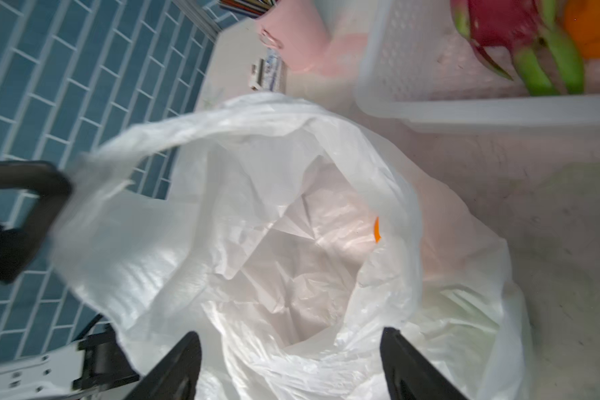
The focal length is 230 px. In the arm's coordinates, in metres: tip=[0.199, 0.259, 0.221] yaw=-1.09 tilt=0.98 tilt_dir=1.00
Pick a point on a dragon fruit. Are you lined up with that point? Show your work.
Dragon fruit: pixel (514, 24)
Where the gripper would land, going straight down: (358, 323)
Gap right in the picture: about 0.149 m
Gap up in the picture: about 0.237 m
Picture right, in the arm's axes = (cos(yaw), sin(yaw)) = (cos(-1.09), sin(-1.09)) = (0.462, -0.887)
Picture up, in the arm's axes = (-sin(yaw), cos(yaw)) = (0.887, 0.462)
Move = gap right * picture right + gap up * picture up = 0.149 * (0.462, -0.887) + 0.237 * (0.887, 0.462) = (0.279, -0.023) m
Target = tip + move = (0.199, 0.259) + (0.279, -0.023) = (0.478, 0.236) m
Length of the move = sqrt(0.279^2 + (-0.023)^2) = 0.280 m
Lined up (within 0.02 m)? 0.280 >= 0.02, so no
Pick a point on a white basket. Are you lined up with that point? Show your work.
White basket: pixel (424, 83)
Where the gripper would land, going straight down: (358, 323)
Gap right in the picture: about 0.075 m
Gap up in the picture: about 0.255 m
Picture right, in the arm's axes = (cos(yaw), sin(yaw)) = (cos(-1.09), sin(-1.09)) = (0.462, -0.887)
Picture up, in the arm's axes = (-sin(yaw), cos(yaw)) = (0.887, 0.462)
Move = gap right * picture right + gap up * picture up = 0.075 * (0.462, -0.887) + 0.255 * (0.887, 0.462) = (0.261, 0.051) m
Target = tip + move = (0.199, 0.259) + (0.261, 0.051) = (0.460, 0.310) m
Length of the move = sqrt(0.261^2 + 0.051^2) = 0.266 m
Lined up (within 0.02 m)? 0.266 >= 0.02, so no
